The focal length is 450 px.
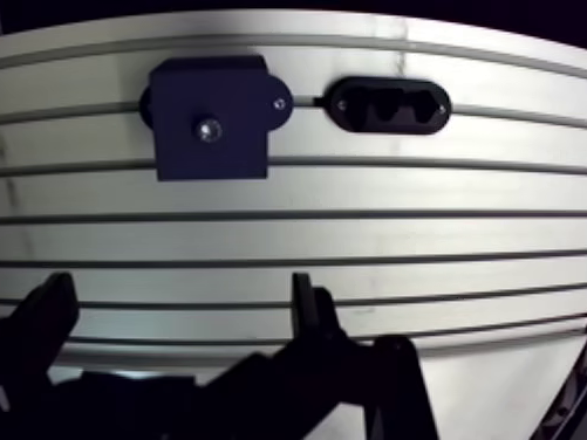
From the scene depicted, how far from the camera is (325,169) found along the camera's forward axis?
0.38 metres

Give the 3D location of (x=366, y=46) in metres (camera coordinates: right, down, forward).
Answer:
(0.059, -0.138, 0.335)

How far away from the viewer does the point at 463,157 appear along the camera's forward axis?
380 mm

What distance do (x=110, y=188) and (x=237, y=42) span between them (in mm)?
164

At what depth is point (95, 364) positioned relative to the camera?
0.45 meters

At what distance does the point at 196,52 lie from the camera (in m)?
0.32

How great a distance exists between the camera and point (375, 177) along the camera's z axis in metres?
0.38

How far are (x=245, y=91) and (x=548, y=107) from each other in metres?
0.29

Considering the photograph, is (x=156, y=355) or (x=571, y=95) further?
(x=156, y=355)

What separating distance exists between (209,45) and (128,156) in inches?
4.48

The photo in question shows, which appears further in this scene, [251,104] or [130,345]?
[130,345]

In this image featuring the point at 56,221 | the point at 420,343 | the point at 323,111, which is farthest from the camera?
the point at 420,343

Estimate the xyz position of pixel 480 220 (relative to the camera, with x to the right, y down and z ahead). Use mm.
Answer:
(184, 0, 414)

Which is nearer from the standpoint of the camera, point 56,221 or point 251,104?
point 251,104

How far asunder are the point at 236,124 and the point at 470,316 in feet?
1.14

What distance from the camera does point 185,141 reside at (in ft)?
0.92

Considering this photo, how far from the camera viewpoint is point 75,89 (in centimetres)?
32.1

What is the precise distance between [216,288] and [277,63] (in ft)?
0.71

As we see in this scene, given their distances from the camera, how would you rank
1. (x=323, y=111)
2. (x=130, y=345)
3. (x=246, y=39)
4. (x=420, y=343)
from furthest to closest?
(x=420, y=343) → (x=130, y=345) → (x=323, y=111) → (x=246, y=39)

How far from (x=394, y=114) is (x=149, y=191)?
210 mm

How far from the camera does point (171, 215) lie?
38.9 centimetres

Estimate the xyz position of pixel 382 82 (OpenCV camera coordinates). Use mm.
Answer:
(71, -108, 338)

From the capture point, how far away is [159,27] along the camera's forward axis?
1.009 ft
